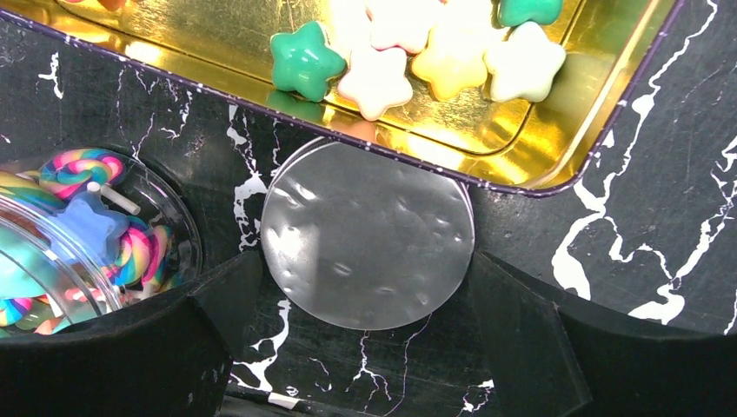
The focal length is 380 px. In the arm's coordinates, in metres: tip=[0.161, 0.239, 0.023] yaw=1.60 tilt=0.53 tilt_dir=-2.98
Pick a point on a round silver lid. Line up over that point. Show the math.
Round silver lid: at (367, 219)
Going straight down, the gripper lands at: (364, 260)
Gap right in the picture ≈ 0.002 m
Gap up in the picture ≈ 0.020 m
Picture right, in the arm's axes = (cos(yaw), sin(yaw)) = (cos(1.60), sin(1.60)) = (-0.029, 1.000)
Picture up, in the arm's axes = (-sin(yaw), cos(yaw)) = (-1.000, -0.029)
Move = gap right × picture right + gap up × picture up = 0.002 × (-0.029, 1.000) + 0.020 × (-1.000, -0.029) = (-0.020, 0.001) m
Target = tip + move = (0.161, 0.239) + (-0.020, 0.001) = (0.141, 0.240) m
Distance to move = √((-0.020)² + 0.001²) = 0.02002 m
Lined up to begin with (within 0.02 m)? 0.02002 ≥ 0.02, so no
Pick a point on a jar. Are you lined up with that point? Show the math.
Jar: at (101, 247)
Going straight down, the gripper lands at: (364, 260)
Gap right in the picture ≈ -0.080 m
Gap up in the picture ≈ 0.019 m
Picture right, in the arm's axes = (cos(yaw), sin(yaw)) = (cos(1.60), sin(1.60)) = (-0.029, 1.000)
Picture up, in the arm's axes = (-sin(yaw), cos(yaw)) = (-1.000, -0.029)
Move = gap right × picture right + gap up × picture up = -0.080 × (-0.029, 1.000) + 0.019 × (-1.000, -0.029) = (-0.017, -0.081) m
Target = tip + move = (0.161, 0.239) + (-0.017, -0.081) = (0.144, 0.158) m
Distance to move = √((-0.017)² + (-0.081)²) = 0.083 m
Lined up (within 0.02 m)? 0.083 ≥ 0.02, so no
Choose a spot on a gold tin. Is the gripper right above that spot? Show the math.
Gold tin: at (482, 129)
Going straight down, the gripper lands at: (364, 260)
Gap right in the picture ≈ 0.042 m
Gap up in the picture ≈ 0.051 m
Picture right, in the arm's axes = (cos(yaw), sin(yaw)) = (cos(1.60), sin(1.60)) = (-0.029, 1.000)
Picture up, in the arm's axes = (-sin(yaw), cos(yaw)) = (-1.000, -0.029)
Move = gap right × picture right + gap up × picture up = 0.042 × (-0.029, 1.000) + 0.051 × (-1.000, -0.029) = (-0.052, 0.041) m
Target = tip + move = (0.161, 0.239) + (-0.052, 0.041) = (0.109, 0.280) m
Distance to move = √((-0.052)² + 0.041²) = 0.066 m
Lined up (within 0.02 m)? 0.066 ≥ 0.02, so no
